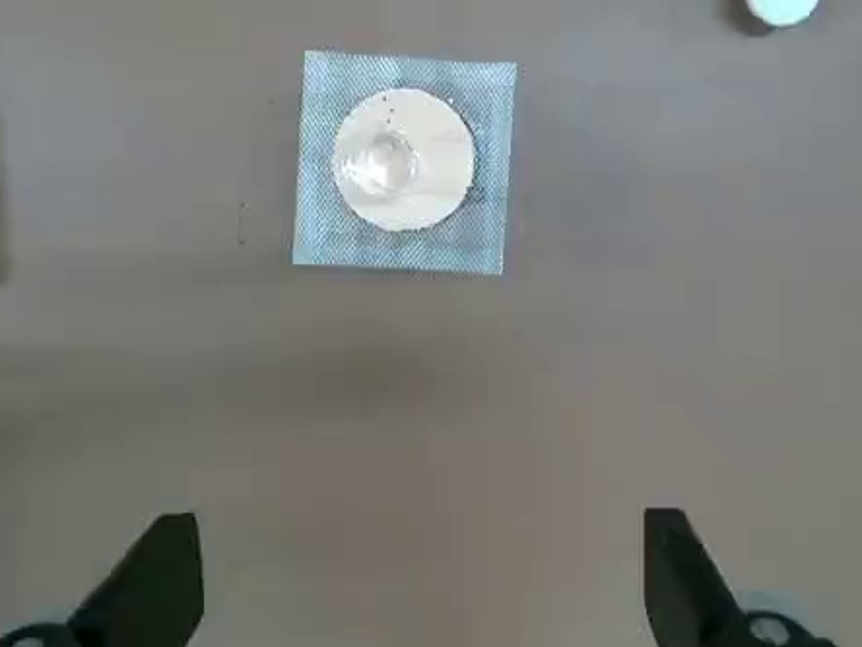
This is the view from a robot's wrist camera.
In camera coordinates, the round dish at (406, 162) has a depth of 43.5 cm.
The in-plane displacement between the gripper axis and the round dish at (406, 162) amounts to 2.9 cm to the left and 7.3 cm up.
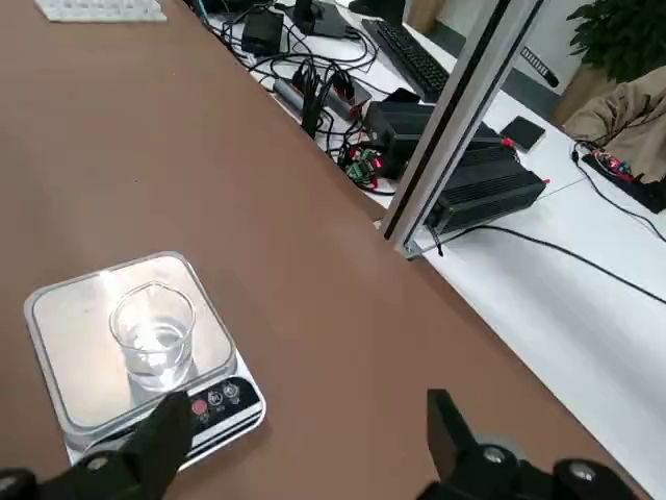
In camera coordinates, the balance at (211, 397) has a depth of 35.2 cm.
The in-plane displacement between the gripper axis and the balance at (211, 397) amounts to 10.0 cm to the left and 9.5 cm down.
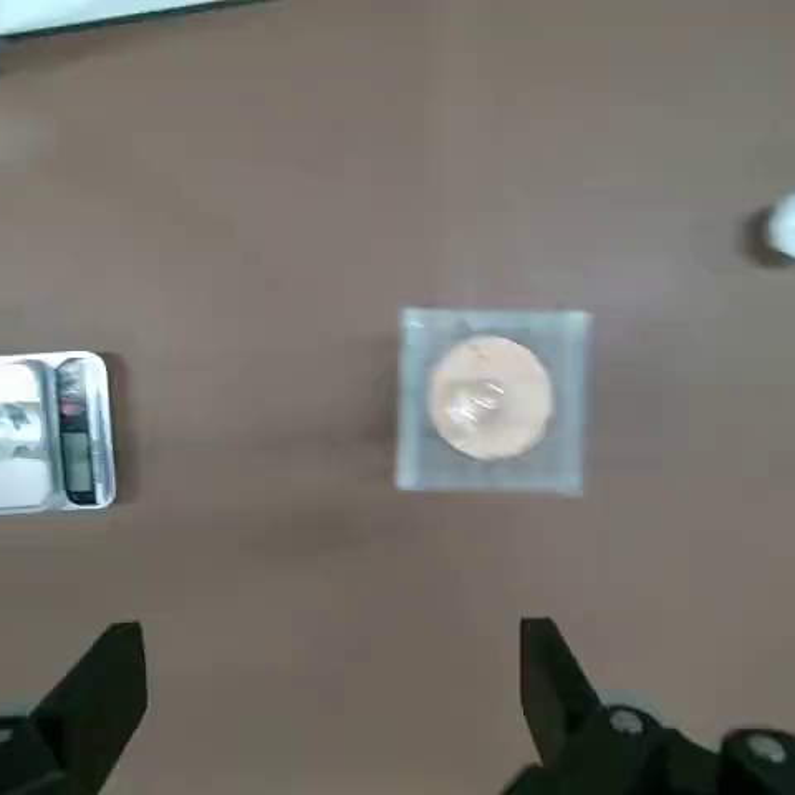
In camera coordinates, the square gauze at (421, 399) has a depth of 44.8 cm.
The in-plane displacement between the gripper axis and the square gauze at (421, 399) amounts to 4.1 cm to the right and 2.1 cm up.
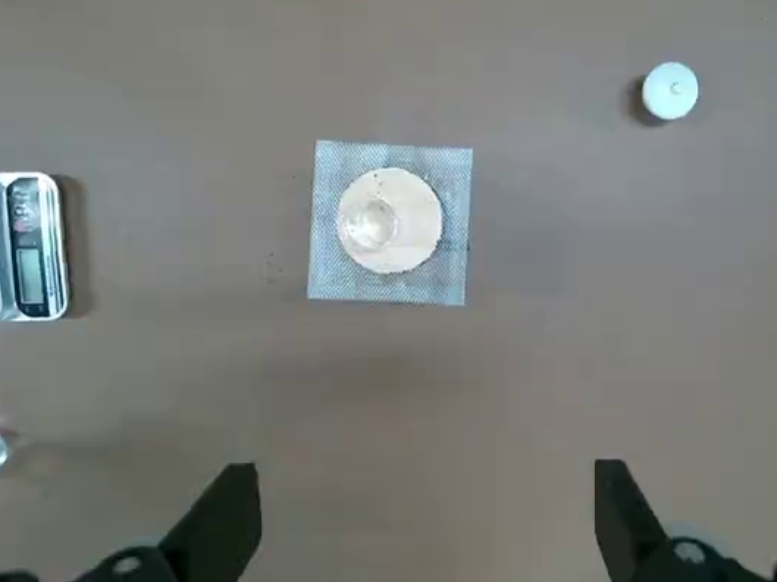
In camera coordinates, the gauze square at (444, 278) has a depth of 45.7 cm.
